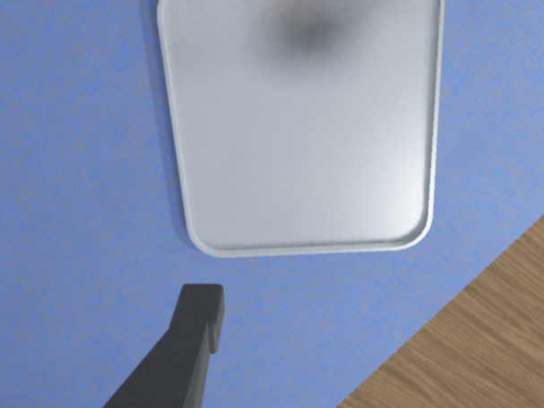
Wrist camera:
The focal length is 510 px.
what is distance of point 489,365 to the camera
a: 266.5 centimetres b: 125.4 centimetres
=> b
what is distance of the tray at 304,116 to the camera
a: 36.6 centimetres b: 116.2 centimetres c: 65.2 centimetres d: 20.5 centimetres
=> a
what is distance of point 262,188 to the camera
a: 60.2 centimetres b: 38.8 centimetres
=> b
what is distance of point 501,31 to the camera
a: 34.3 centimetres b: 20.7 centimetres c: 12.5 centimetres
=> a
